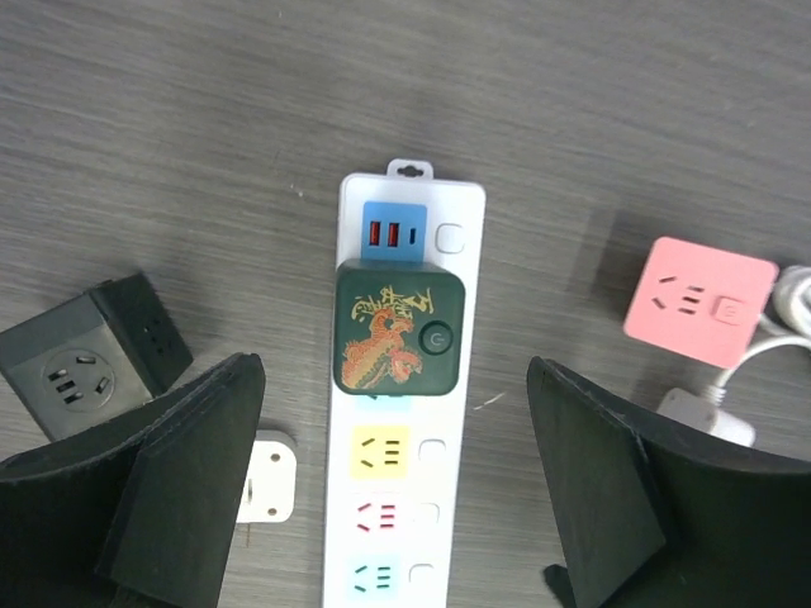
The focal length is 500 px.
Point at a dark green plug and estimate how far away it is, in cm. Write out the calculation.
Pixel: (398, 310)
Edges: (335, 326), (460, 332)
Size in pixels = sqrt((460 - 335)^2 + (332 - 326)^2) = 125 px
True size ≈ 5.5 cm
Distance from the camera = focal length * true size / size in pixels = 500 * 5.5 / 125 = 22.0 cm
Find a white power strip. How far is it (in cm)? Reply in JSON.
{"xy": [389, 513], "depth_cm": 29.7}
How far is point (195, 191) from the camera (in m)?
0.276
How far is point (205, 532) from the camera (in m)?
0.105
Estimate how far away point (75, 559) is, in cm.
6.4
